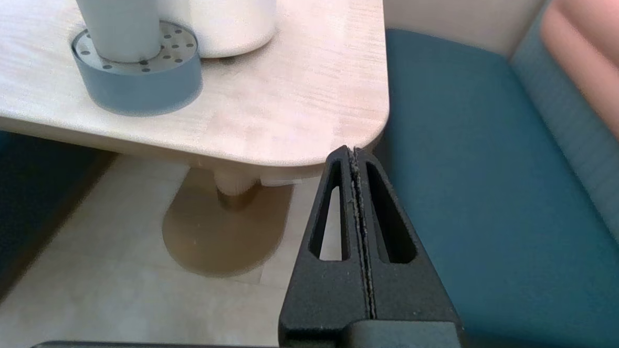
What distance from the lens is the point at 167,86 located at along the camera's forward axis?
1.134ft

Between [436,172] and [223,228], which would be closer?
[436,172]

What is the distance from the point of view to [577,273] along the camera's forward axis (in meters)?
0.661

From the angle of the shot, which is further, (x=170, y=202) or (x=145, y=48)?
(x=170, y=202)

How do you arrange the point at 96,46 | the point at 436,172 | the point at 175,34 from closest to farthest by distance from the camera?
the point at 96,46
the point at 175,34
the point at 436,172

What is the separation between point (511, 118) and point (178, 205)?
110.3 centimetres

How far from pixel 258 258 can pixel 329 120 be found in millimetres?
778

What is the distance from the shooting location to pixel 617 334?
592mm

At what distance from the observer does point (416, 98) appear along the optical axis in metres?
1.011

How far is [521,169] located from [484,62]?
1.889 ft

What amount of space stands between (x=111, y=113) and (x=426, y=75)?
999 millimetres

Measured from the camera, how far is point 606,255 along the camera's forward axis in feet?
2.297

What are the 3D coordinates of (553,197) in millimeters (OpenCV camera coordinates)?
(589, 56, 795)

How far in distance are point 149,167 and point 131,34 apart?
1.022m

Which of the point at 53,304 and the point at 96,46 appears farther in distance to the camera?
the point at 53,304

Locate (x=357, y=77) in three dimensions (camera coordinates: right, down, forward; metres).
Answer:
(0.068, -0.137, 0.478)

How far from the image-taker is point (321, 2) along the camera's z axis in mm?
653

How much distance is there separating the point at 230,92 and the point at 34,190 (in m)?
0.782

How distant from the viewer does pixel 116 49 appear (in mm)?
320

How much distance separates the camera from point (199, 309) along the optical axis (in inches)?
36.76

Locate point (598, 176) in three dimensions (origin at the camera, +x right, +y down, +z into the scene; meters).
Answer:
(0.737, 0.005, 0.833)

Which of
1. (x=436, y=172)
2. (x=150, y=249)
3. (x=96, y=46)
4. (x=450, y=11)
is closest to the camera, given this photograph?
(x=96, y=46)

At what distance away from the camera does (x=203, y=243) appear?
1.076m
